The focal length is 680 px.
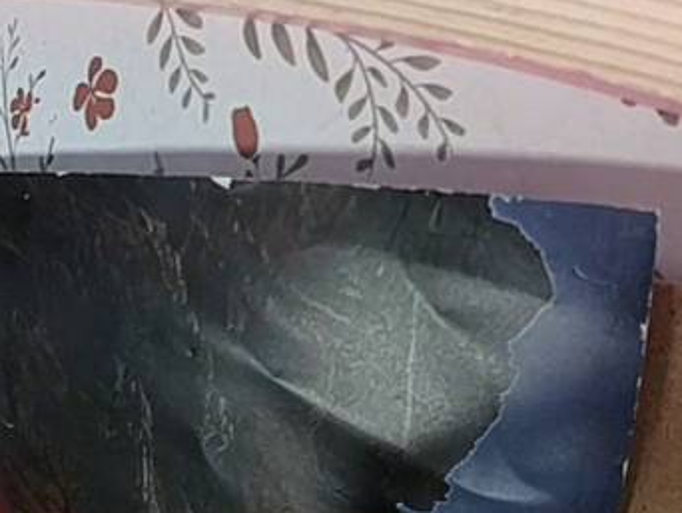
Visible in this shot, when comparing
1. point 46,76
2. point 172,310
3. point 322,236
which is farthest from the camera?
point 46,76

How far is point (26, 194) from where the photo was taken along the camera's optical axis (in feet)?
0.498

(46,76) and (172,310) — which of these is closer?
(172,310)

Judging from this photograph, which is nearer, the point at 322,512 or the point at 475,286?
the point at 475,286

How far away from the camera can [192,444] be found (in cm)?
12.5

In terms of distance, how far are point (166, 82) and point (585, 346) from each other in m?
0.094

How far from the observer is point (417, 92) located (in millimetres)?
99

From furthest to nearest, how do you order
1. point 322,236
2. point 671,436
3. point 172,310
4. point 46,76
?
point 46,76 > point 172,310 > point 322,236 > point 671,436

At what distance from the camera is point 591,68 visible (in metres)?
0.066

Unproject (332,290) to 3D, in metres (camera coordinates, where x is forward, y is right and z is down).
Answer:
(0.102, -0.001, 0.005)

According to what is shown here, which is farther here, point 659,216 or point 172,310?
point 172,310

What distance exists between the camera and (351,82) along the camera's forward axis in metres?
0.106

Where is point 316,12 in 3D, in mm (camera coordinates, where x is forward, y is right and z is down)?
(85, -3, -32)

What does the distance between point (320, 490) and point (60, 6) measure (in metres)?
0.127

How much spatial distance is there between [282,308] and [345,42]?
4.4 centimetres

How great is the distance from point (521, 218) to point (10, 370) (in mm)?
144

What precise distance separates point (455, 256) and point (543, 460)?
0.029 metres

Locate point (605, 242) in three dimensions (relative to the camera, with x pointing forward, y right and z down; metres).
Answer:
(0.077, 0.031, -0.002)

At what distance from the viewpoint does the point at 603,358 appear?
7.8 cm

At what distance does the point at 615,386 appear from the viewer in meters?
0.077

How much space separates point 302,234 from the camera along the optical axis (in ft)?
0.339

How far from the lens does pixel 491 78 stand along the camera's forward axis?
9.2 centimetres

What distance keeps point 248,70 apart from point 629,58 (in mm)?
72
